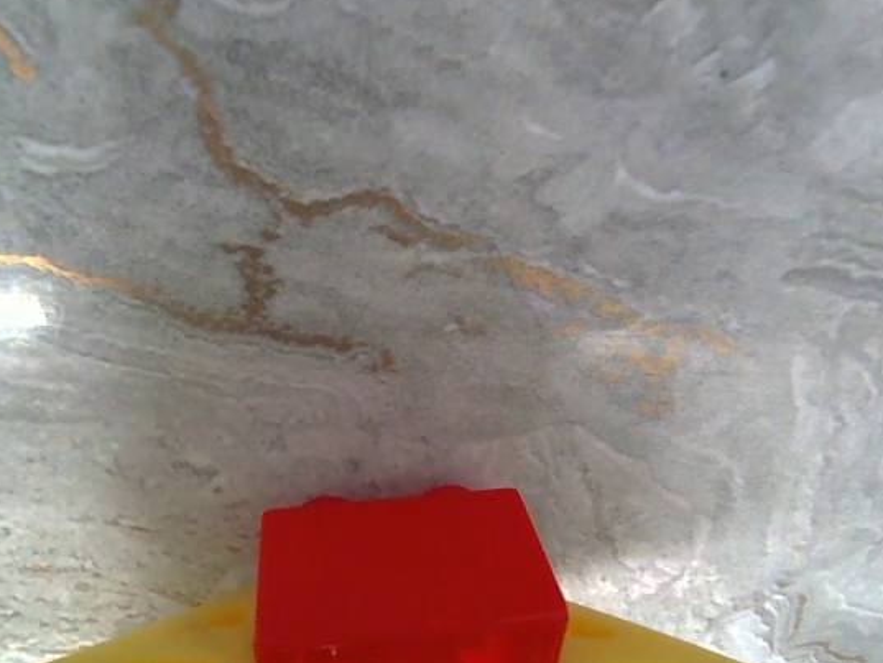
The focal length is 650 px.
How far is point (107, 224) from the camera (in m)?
0.061
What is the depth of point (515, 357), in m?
0.077
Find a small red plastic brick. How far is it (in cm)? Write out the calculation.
Position in the image: (410, 616)
Opposite edges: (257, 619), (566, 619)
Size in the image = 566 - 257 = 309 px
Real size ≈ 3.2 cm
Distance = focal length · real size / size in the image = 650 · 3.2 / 309 = 6.7 cm
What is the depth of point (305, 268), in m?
0.066
